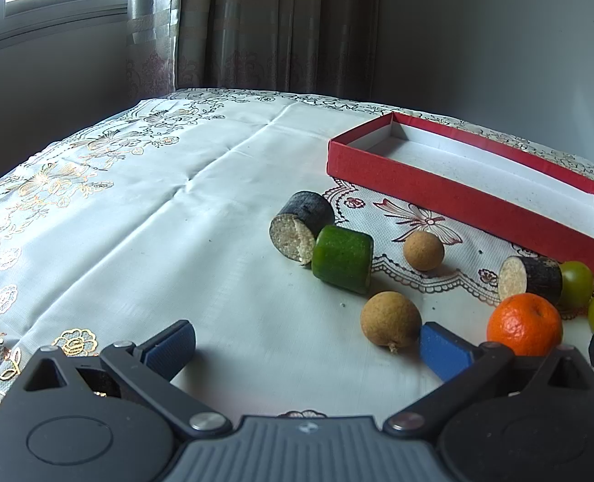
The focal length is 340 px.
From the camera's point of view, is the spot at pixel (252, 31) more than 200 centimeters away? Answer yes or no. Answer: no
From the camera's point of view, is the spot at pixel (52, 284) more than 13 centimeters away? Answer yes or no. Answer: yes
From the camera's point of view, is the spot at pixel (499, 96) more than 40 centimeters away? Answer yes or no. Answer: yes
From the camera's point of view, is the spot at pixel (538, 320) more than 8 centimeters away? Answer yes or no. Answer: yes
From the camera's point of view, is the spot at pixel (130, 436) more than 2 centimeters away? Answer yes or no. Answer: yes
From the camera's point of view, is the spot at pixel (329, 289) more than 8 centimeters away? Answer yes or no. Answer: yes
